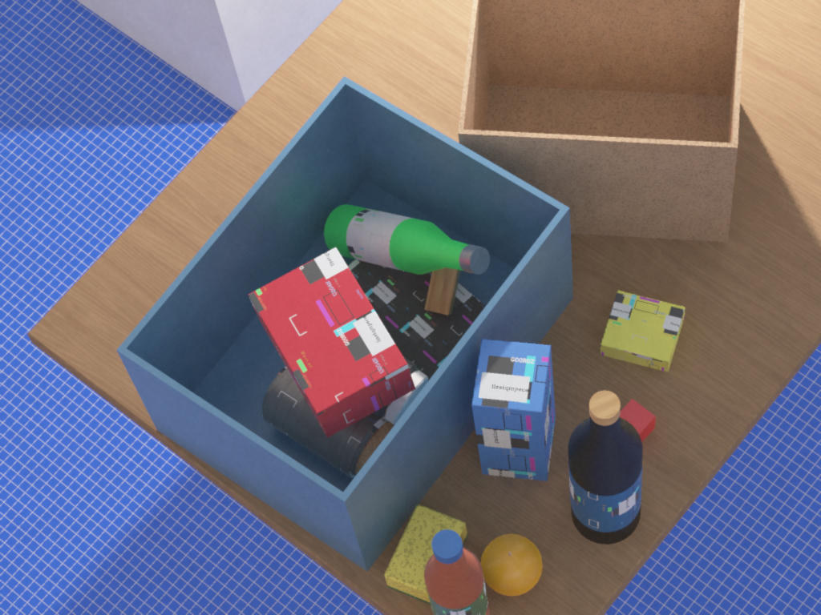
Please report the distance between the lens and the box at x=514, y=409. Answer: 219 centimeters.
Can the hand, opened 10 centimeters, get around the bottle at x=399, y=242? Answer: Yep.
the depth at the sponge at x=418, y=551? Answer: 230 centimeters.
